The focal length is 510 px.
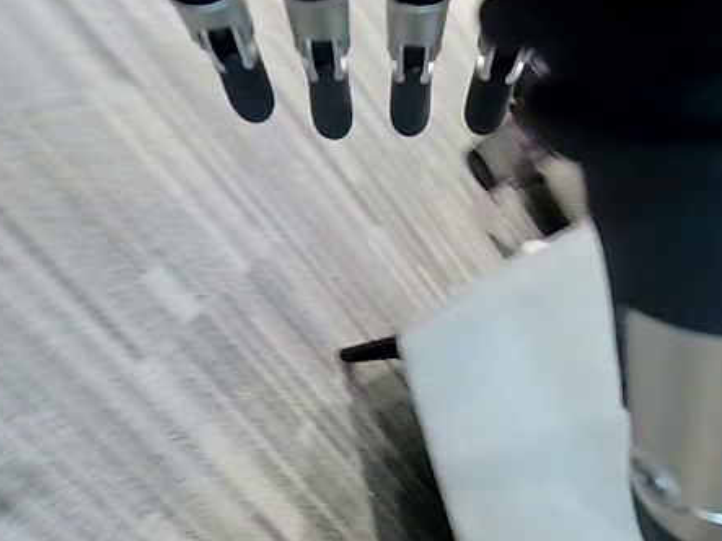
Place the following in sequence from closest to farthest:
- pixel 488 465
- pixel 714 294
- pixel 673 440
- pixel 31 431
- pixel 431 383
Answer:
pixel 714 294, pixel 673 440, pixel 31 431, pixel 488 465, pixel 431 383

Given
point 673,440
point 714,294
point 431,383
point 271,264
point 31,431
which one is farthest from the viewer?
point 271,264

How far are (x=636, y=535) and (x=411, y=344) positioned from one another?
0.33m

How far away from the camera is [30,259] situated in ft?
1.68

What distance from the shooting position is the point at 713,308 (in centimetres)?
6.7

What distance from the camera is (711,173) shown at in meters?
0.06

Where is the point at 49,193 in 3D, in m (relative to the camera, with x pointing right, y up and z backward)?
(-0.330, 0.081, -0.563)

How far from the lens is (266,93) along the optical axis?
0.499 feet

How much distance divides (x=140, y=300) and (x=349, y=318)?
0.38 m

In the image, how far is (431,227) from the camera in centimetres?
129.8

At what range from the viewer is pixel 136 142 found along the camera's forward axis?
0.69 metres

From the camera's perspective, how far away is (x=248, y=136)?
882 millimetres

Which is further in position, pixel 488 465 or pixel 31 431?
pixel 488 465

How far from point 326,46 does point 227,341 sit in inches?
21.78

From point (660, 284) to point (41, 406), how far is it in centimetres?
52.0

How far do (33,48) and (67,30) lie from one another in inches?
2.76

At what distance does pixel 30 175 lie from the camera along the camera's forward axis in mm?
554

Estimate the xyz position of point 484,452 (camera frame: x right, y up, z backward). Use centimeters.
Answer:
(14.2, -20.8, -56.7)

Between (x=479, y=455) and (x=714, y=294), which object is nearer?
(x=714, y=294)

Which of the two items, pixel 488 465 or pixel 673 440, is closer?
pixel 673 440

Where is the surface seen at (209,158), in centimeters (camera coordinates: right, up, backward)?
(-22.5, 16.6, -78.1)

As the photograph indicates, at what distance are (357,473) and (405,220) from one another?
64.6 centimetres

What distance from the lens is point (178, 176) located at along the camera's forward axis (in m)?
0.72
